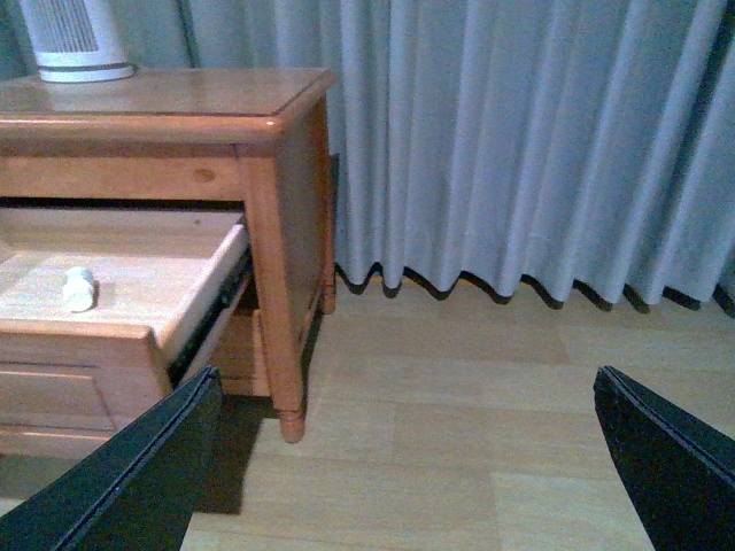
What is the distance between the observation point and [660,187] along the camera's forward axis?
907 millimetres

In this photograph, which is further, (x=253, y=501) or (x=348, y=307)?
(x=348, y=307)

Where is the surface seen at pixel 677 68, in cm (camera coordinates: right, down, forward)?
(52.6, -36.2, 77.1)

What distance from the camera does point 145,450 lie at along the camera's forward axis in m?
0.073

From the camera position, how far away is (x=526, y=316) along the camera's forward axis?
1.038 m

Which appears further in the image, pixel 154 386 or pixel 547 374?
pixel 547 374

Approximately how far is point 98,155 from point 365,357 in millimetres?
589

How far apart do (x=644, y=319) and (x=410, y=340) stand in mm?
542

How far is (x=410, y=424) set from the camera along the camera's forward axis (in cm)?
77.3

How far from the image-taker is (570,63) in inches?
32.07

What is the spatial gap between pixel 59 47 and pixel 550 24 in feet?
2.554

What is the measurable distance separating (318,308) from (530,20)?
706 millimetres

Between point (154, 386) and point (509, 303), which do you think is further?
point (509, 303)

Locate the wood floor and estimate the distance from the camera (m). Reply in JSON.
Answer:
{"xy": [459, 460], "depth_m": 0.711}

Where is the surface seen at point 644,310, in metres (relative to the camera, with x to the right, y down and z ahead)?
(0.646, 0.069, 1.059)

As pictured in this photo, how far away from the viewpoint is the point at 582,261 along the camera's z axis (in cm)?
104.2

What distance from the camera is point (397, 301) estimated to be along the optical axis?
108.4 cm

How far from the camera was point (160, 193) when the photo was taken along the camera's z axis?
20.45 inches
